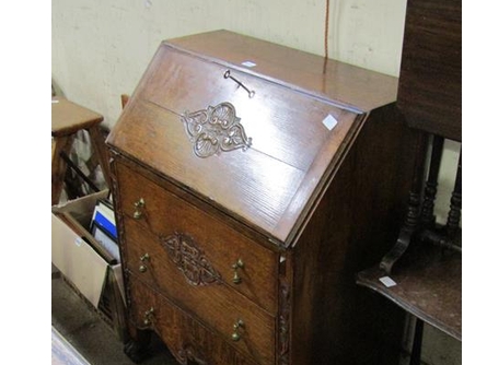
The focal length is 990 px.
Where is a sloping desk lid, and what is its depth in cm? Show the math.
Pixel: (245, 126)
Edges: (125, 110), (352, 139)
Span in the image = √((352 - 125)² + (139 - 110)²) = 229 px
Real span ≈ 59.2 cm
Depth = focal length · real span / span in the image = 990 · 59.2 / 229 = 255.9 cm
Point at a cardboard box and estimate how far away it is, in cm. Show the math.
Pixel: (88, 260)
Edges: (64, 204), (122, 339)
Span in the image = √((122 - 64)² + (339 - 204)²) = 147 px
Real span ≈ 51.4 cm
Depth = focal length · real span / span in the image = 990 · 51.4 / 147 = 346.2 cm
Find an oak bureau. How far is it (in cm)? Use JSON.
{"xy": [262, 224], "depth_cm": 240.2}
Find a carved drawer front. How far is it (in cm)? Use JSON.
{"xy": [206, 353], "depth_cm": 288.2}
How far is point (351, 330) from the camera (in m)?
2.717
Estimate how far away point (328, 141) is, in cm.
236.8
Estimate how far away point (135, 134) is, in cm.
277.2
